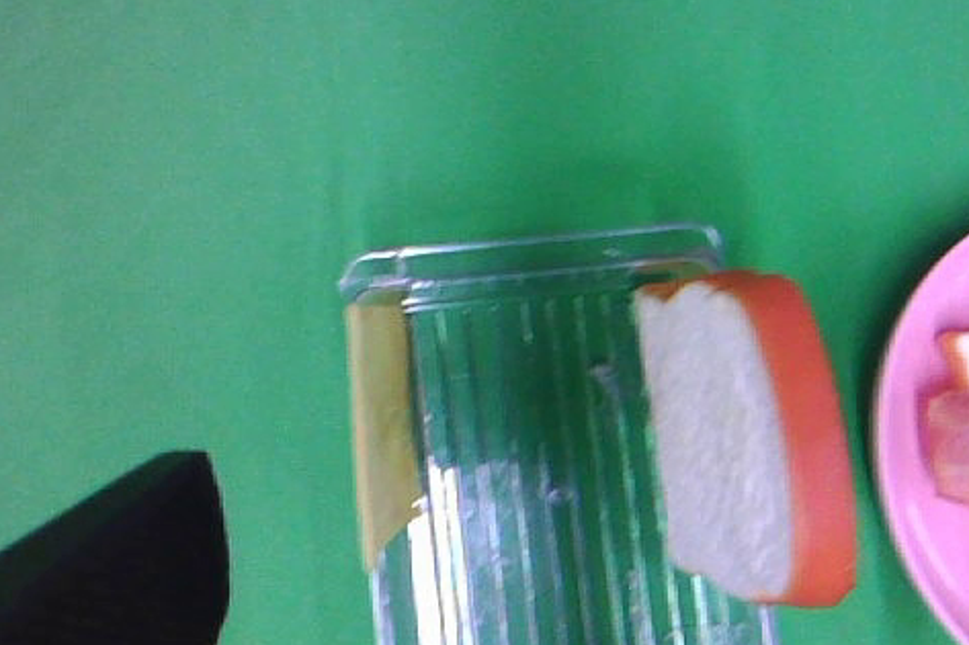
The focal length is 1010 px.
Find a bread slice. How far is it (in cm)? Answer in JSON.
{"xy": [750, 447], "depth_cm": 28.8}
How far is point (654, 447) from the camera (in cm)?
40.0
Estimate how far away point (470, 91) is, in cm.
41.0
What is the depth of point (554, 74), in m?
0.415
